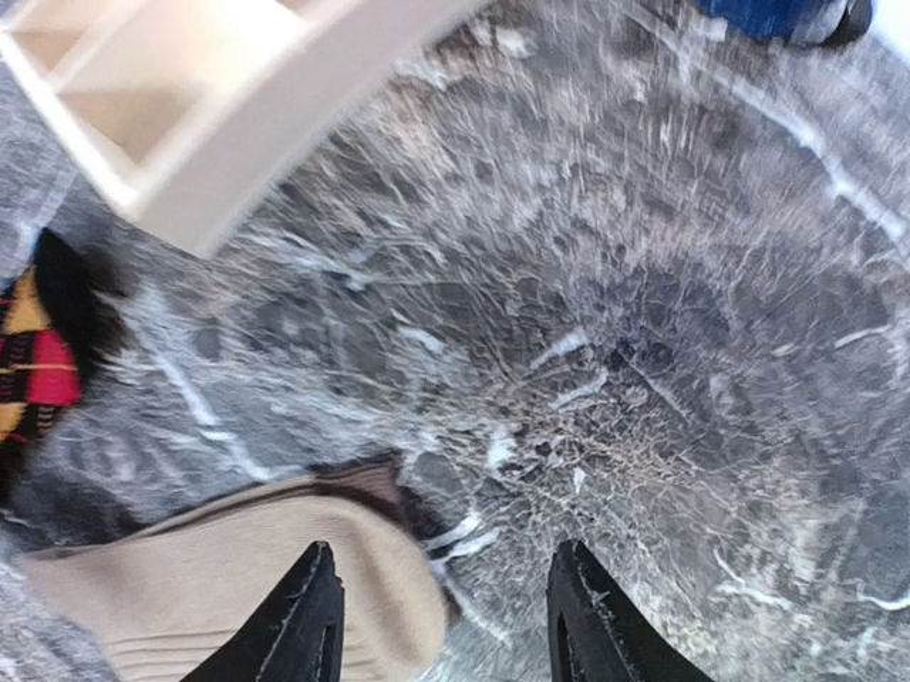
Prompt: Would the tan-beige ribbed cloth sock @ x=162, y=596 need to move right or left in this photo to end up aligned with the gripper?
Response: Right

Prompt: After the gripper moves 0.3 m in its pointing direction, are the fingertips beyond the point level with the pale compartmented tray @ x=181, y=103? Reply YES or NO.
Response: YES

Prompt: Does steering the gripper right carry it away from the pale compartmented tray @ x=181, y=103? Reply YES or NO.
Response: YES

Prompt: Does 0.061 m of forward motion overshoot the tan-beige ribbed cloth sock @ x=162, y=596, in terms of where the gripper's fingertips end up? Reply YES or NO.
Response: YES

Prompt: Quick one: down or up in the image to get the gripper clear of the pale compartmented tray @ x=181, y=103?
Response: Down

